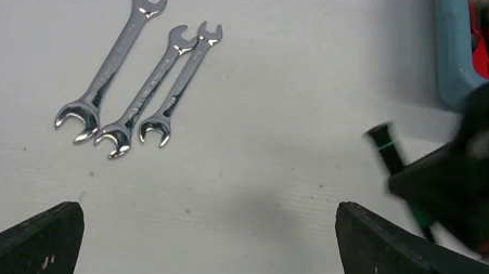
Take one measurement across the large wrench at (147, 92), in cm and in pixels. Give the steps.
Real size ~ 12.8 cm
Endpoints: (112, 142), (186, 39)
Size in pixels = sqrt((186 - 112)**2 + (142 - 39)**2) = 127 px
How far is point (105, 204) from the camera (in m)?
0.37
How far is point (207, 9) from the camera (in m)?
0.44
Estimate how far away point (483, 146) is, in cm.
19.4
